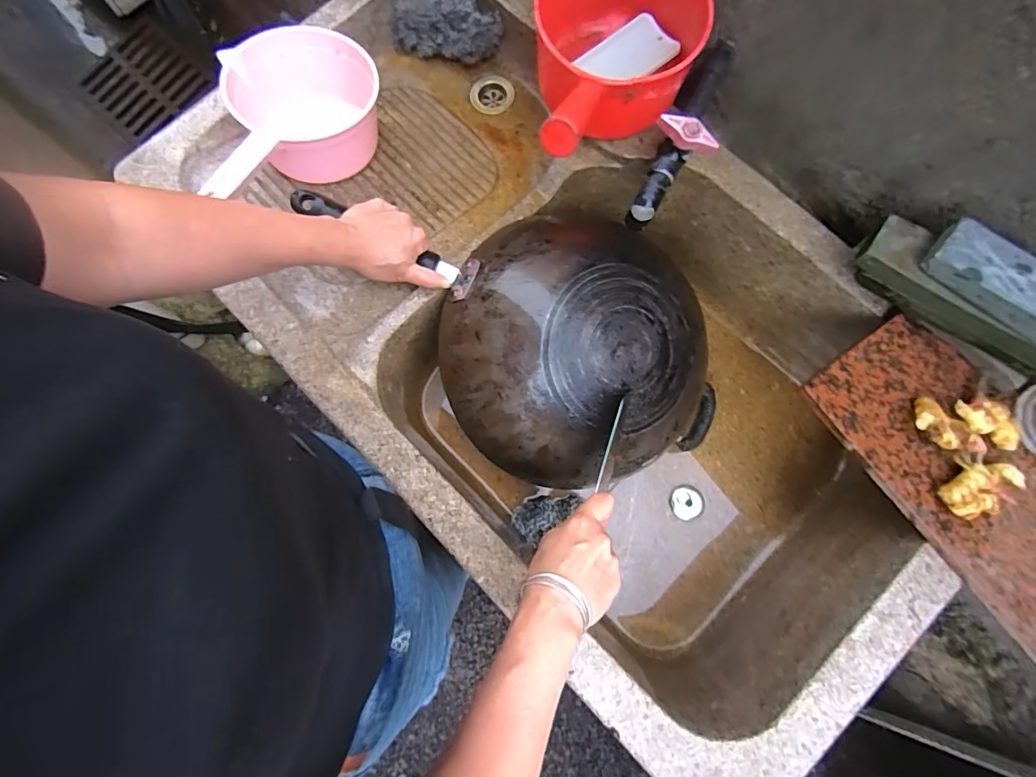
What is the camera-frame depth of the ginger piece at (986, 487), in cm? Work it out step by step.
Opposite edges: (938, 487), (1025, 487)
True size parallel to the image plane ≈ 8.3 cm
Size in the image = 1025 − 938 = 87 px
Focal length ≈ 480 px
Depth = focal length × true size ÷ size in the image = 480 × 8.3 ÷ 87 = 45.8 cm
